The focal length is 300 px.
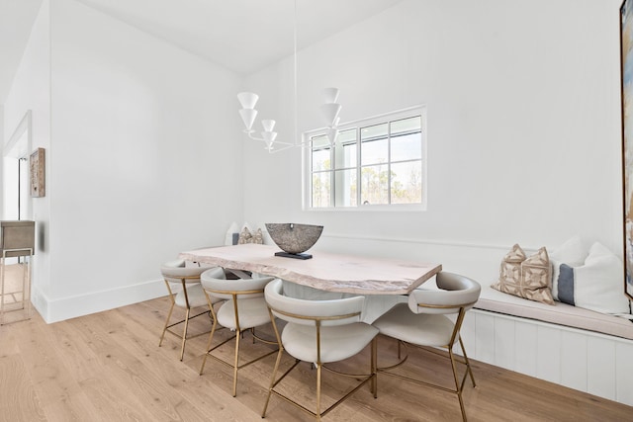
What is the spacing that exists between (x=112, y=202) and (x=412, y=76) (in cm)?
342

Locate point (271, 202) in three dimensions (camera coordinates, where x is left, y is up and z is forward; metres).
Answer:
(0.64, 0.13, 4.25)

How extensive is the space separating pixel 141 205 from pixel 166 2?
2.18 meters

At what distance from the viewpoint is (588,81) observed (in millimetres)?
2072

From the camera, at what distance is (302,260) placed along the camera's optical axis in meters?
2.24

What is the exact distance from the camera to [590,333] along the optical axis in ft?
5.51

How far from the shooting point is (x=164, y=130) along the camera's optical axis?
3.72 metres

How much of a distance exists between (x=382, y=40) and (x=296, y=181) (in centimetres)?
189

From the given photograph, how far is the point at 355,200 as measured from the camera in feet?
11.4

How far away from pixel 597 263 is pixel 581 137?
35.5 inches

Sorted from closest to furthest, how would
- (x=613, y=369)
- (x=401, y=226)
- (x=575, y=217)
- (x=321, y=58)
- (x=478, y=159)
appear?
(x=613, y=369) → (x=575, y=217) → (x=478, y=159) → (x=401, y=226) → (x=321, y=58)

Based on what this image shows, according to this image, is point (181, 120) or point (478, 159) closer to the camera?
point (478, 159)

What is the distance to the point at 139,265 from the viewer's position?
3486 millimetres

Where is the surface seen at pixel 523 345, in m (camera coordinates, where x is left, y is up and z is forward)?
(-1.33, -0.86, 1.90)

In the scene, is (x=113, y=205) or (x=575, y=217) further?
(x=113, y=205)

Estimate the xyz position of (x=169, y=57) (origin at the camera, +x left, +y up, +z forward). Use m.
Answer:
(1.86, 1.95, 3.78)

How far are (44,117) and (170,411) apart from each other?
316 cm

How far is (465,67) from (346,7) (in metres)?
1.38

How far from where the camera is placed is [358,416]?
1556mm

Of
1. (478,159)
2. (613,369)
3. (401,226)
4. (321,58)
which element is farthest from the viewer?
(321,58)

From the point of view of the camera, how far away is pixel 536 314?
1.83 metres

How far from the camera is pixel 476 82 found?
2.54 m

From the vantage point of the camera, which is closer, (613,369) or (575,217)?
(613,369)
